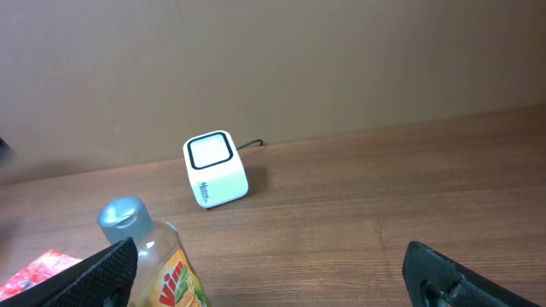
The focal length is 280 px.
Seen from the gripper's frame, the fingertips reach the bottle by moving 7.8 cm to the left, 10.6 cm down and 7.5 cm forward.
